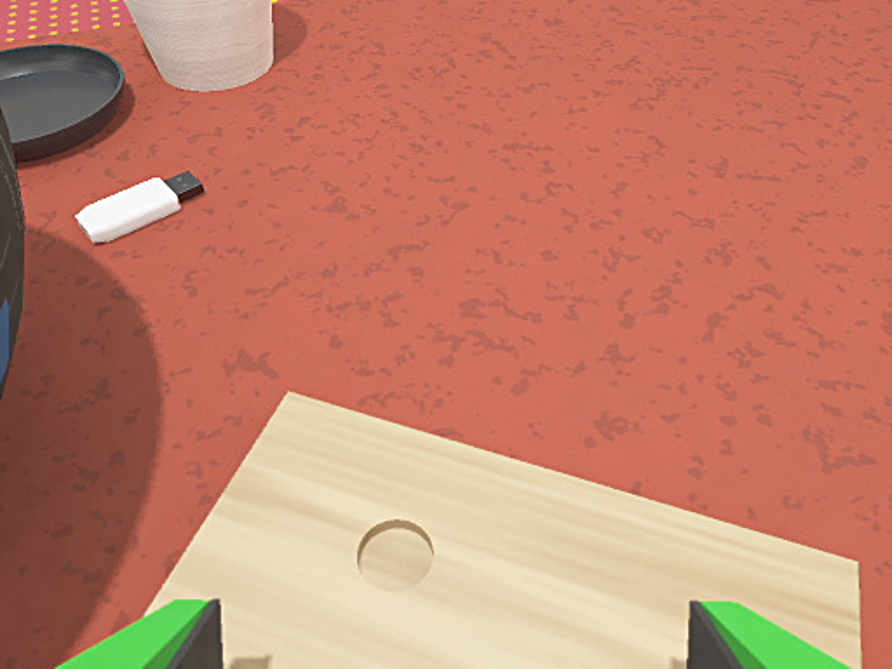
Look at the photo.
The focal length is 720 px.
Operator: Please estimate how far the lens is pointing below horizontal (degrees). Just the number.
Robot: 47
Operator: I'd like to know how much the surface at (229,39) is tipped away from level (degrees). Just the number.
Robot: 81
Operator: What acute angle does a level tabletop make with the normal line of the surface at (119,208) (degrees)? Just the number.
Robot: 88
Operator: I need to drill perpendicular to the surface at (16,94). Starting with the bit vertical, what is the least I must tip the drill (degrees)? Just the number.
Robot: 0
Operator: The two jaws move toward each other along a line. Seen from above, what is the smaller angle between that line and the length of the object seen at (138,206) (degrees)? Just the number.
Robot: 42
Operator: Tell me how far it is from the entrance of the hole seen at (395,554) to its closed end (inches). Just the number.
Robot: 0.2
